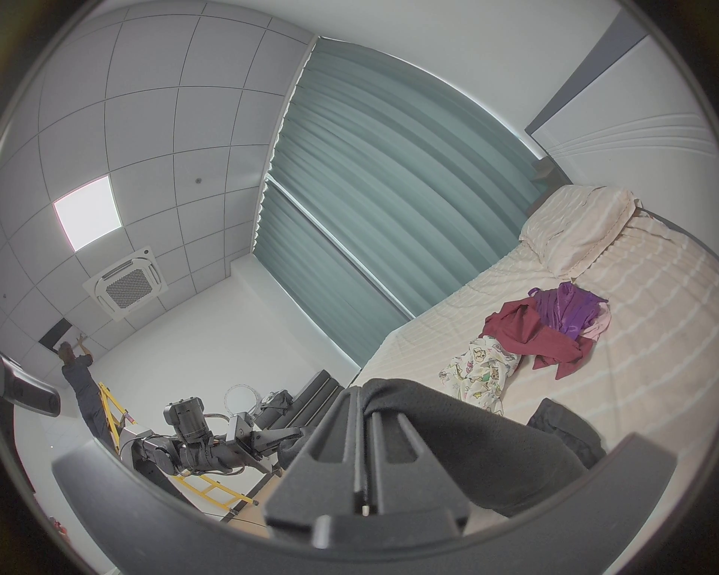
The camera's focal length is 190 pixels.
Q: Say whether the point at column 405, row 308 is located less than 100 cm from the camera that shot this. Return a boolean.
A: False
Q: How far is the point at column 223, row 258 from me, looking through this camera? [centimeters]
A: 282.3
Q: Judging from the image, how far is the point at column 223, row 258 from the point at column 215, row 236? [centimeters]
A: 58.0
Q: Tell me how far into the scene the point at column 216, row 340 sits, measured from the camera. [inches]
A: 100.9
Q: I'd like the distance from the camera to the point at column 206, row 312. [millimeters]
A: 2705
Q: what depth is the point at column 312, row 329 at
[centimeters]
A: 311.8
